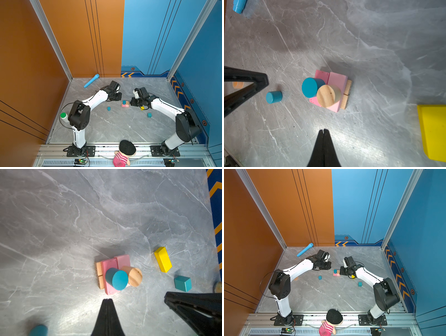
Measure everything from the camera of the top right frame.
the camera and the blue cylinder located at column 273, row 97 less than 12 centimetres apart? No.
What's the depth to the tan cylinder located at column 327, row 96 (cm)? 13.2 centimetres.
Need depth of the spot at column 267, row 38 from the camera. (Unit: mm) 271 millimetres.
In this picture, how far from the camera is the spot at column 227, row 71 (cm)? 8.3 centimetres.
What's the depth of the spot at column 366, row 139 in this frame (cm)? 17.2 centimetres.
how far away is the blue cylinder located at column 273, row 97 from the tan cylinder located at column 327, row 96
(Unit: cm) 17.0 centimetres.
